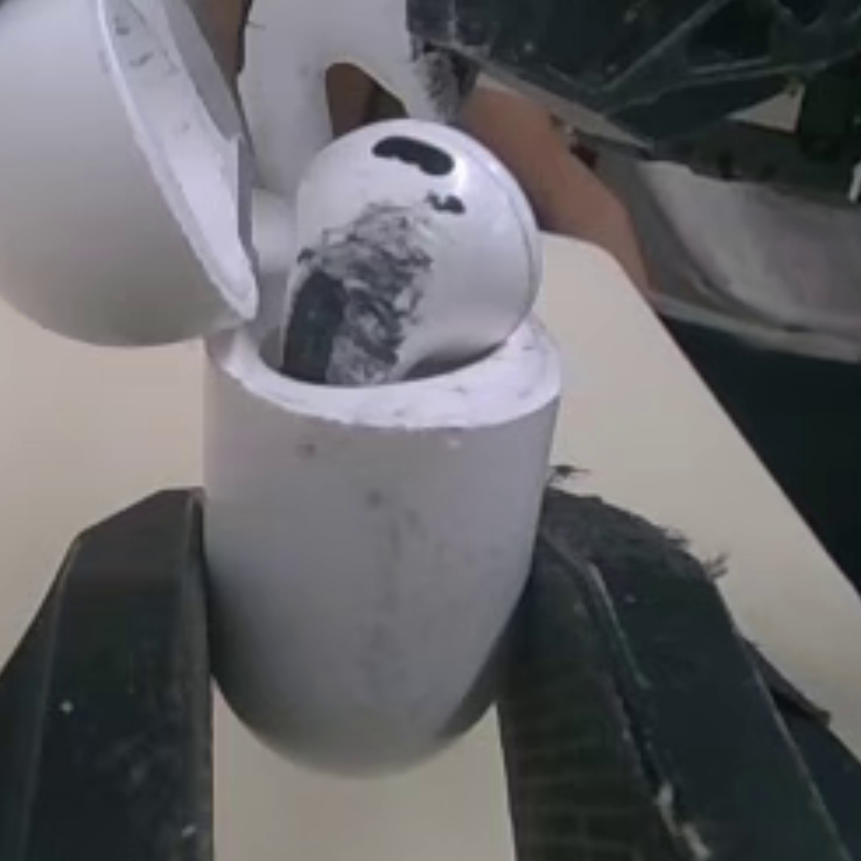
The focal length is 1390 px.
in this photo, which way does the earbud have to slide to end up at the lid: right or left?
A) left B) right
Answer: A)
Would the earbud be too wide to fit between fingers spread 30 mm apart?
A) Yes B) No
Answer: B)
